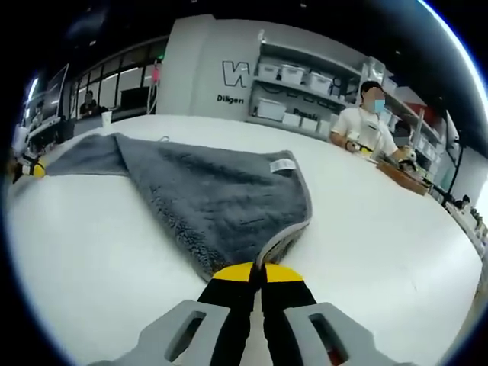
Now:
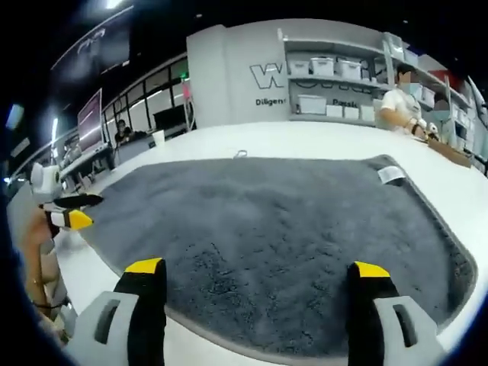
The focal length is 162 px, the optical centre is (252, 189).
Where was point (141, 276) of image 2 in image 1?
on the gripper
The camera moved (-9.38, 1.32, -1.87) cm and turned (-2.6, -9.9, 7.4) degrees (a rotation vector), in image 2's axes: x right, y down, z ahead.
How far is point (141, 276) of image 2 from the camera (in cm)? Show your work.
Match in image 1: it moves with the camera, so can't triangulate
Depth ≈ 7.0 cm
